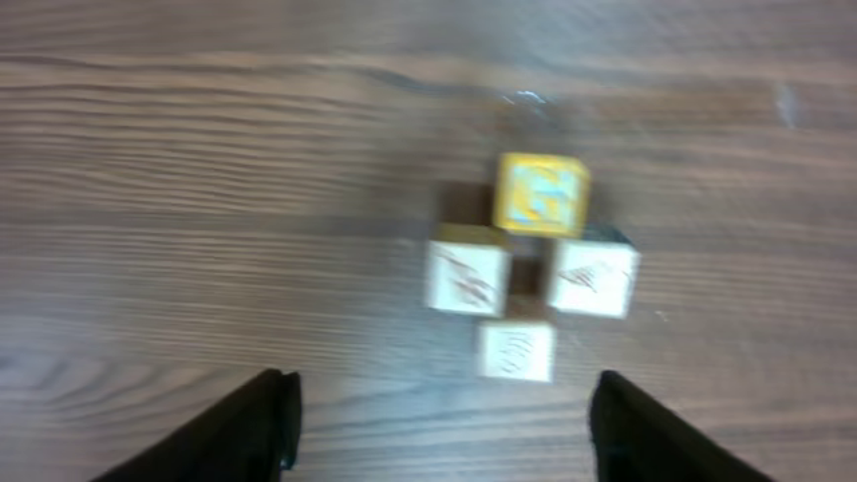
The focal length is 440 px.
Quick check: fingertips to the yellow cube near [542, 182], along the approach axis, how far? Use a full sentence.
For the fingertips to be even with the yellow cube near [542, 182], the arm must advance 8.7 centimetres.
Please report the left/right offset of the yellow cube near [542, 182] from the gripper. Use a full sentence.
The side-to-side move that centers the gripper on the yellow cube near [542, 182] is 4.3 centimetres to the right.
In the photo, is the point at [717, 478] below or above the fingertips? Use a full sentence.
The point at [717, 478] appears below the fingertips in the photo.
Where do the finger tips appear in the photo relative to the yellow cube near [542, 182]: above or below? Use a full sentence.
The finger tips appear below the yellow cube near [542, 182] in the photo.
